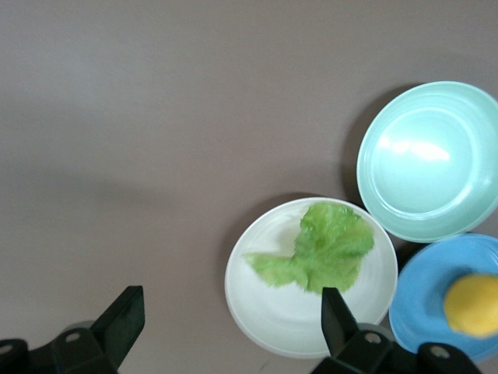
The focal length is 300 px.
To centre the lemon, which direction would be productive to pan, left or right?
right
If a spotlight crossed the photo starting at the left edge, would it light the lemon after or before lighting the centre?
after
